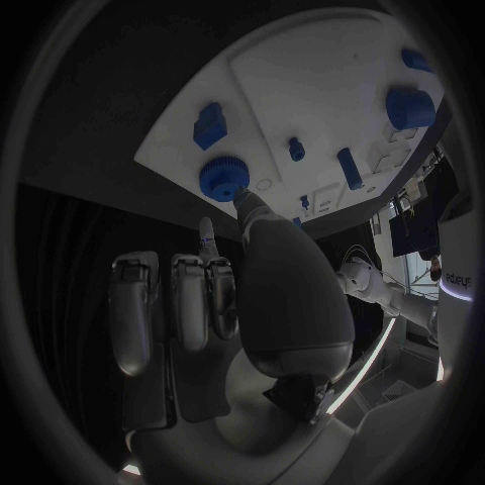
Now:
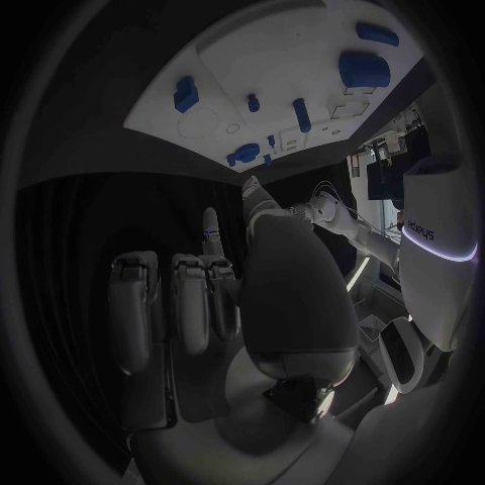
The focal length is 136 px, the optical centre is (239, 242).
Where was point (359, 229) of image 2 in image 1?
[392, 293]
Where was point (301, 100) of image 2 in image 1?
[347, 150]
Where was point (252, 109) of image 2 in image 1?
[294, 157]
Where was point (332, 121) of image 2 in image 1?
[373, 176]
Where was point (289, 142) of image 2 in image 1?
[322, 204]
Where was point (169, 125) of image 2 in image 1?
[188, 169]
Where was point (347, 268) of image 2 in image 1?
[374, 335]
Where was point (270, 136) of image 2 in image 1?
[303, 197]
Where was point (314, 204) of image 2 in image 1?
[347, 273]
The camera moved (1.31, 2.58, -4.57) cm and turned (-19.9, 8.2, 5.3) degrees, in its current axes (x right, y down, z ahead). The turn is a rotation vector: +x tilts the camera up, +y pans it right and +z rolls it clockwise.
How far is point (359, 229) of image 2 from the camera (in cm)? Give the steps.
Same point in image 1: (392, 293)
Lens distortion: too large to triangulate
Estimated depth: about 48.8 cm
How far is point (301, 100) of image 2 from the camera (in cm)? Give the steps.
Same point in image 1: (347, 150)
Lens distortion: too large to triangulate
Estimated depth: about 13.6 cm
